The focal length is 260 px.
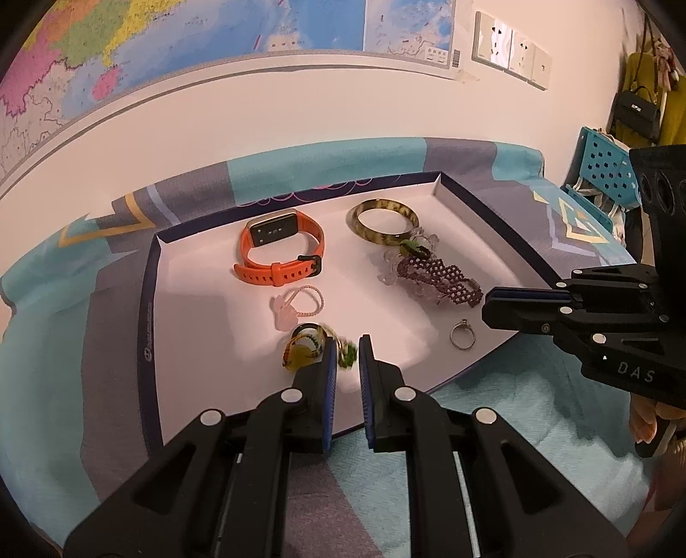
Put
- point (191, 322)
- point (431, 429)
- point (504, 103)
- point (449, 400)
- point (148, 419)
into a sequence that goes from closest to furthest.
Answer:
point (431, 429), point (148, 419), point (449, 400), point (191, 322), point (504, 103)

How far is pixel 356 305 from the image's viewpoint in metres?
0.179

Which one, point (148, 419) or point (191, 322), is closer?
point (148, 419)

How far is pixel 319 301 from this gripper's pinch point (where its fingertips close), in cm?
5.5

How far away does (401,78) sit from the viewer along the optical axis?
0.254 metres

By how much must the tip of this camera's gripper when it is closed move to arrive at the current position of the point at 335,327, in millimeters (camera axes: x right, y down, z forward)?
(-6, -2, 36)

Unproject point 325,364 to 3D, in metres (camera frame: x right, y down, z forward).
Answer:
(-0.008, 0.034, 0.098)

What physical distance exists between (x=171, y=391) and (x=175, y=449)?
0.094 meters

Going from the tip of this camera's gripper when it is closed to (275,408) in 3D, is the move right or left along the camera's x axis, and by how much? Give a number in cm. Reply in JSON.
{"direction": "left", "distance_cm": 2.1}

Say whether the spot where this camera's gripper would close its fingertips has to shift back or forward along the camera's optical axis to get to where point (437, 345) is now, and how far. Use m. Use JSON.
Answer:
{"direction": "forward", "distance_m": 0.030}

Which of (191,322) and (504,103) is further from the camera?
(504,103)

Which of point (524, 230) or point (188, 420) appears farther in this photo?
point (524, 230)

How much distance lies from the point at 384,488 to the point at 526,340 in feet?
0.478

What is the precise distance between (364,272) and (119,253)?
0.280 metres

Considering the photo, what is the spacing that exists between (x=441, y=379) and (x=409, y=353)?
0.087 feet

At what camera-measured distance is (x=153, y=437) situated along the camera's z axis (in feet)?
0.281

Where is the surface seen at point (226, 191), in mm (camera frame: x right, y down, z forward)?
(-126, -91, 249)

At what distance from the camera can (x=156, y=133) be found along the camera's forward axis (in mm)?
188

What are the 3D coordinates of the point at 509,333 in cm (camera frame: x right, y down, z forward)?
(12.3, 4.2, 16.6)

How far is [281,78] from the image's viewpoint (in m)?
0.210

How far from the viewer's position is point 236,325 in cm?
16.3

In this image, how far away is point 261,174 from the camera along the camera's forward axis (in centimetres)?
25.6

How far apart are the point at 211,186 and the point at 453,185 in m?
0.258

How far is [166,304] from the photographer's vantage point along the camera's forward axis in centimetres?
16.8

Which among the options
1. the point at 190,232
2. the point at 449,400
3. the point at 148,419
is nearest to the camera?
the point at 148,419

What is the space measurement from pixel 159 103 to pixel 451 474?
12.77 inches

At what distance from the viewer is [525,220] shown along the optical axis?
0.895 ft
